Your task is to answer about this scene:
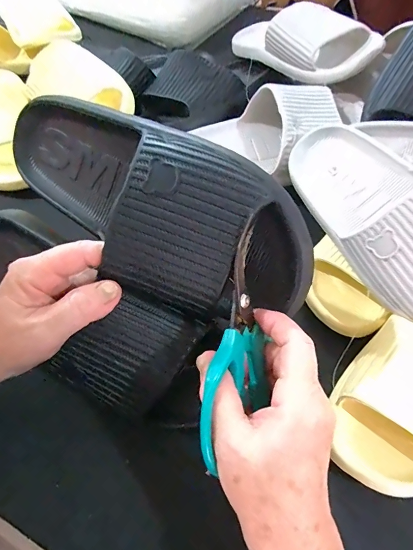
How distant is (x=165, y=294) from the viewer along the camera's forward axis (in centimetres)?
23.6

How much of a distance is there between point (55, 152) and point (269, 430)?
26.9 cm

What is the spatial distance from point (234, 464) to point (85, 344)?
0.125 metres

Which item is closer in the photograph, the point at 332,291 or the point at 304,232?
the point at 304,232

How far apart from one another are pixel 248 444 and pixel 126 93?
16.09 inches

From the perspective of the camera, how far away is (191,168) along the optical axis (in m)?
0.221

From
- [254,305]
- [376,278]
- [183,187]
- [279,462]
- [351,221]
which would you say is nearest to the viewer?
[279,462]

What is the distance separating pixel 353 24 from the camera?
484 millimetres

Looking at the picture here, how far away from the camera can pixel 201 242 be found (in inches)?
8.67

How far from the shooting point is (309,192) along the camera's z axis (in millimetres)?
376

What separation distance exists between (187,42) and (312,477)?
0.715 meters

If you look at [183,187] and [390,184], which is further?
[390,184]

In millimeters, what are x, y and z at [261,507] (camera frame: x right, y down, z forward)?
(28, 120, 182)

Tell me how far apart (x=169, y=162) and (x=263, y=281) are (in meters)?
0.097

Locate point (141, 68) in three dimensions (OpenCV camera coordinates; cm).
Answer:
(-9.1, -28.8, 49.4)

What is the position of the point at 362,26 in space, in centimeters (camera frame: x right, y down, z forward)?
(21.3, -34.1, 48.4)

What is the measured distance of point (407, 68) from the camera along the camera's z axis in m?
0.391

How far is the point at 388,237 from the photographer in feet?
0.938

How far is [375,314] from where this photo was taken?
349 millimetres

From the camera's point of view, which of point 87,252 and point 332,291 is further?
point 332,291

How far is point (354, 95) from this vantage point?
0.473 metres

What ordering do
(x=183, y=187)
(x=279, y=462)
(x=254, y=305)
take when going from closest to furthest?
(x=279, y=462) < (x=183, y=187) < (x=254, y=305)

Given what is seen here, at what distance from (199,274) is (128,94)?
0.312 meters
